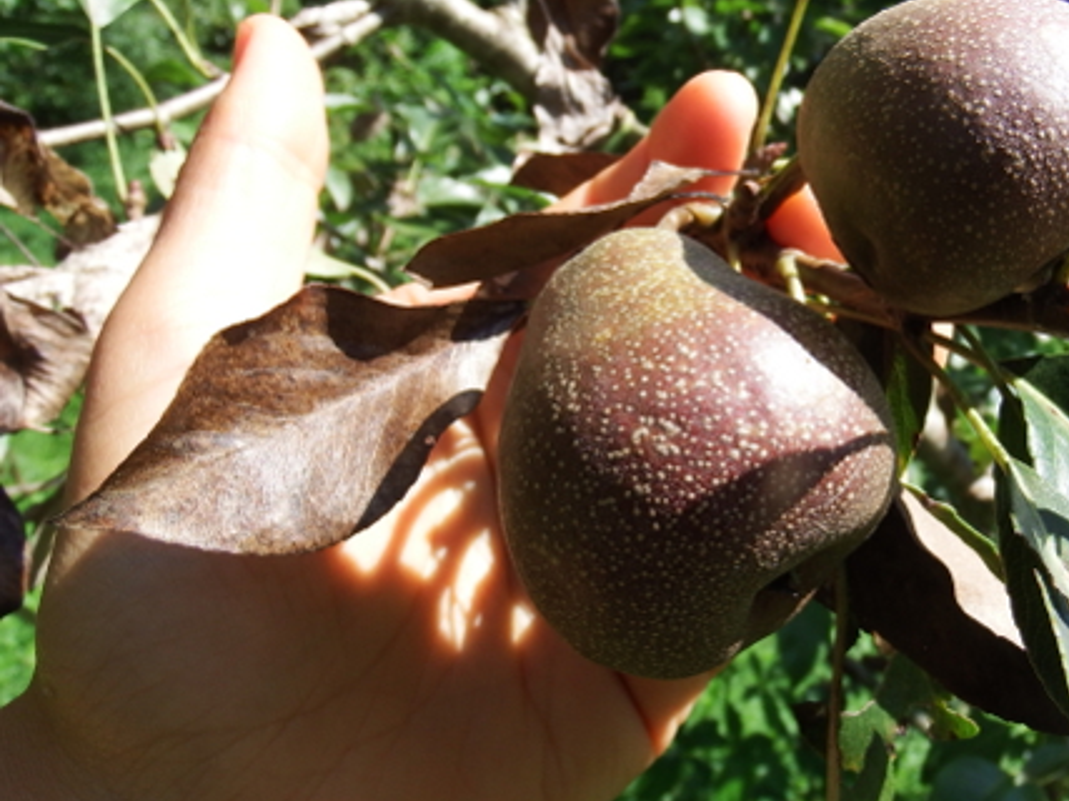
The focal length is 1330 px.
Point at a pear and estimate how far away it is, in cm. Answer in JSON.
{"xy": [684, 454], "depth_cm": 16.7}
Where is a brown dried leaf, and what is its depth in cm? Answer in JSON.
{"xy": [301, 421], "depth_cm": 18.7}
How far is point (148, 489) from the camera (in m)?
0.17
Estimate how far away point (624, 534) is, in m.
0.17
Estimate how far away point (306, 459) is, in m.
0.18
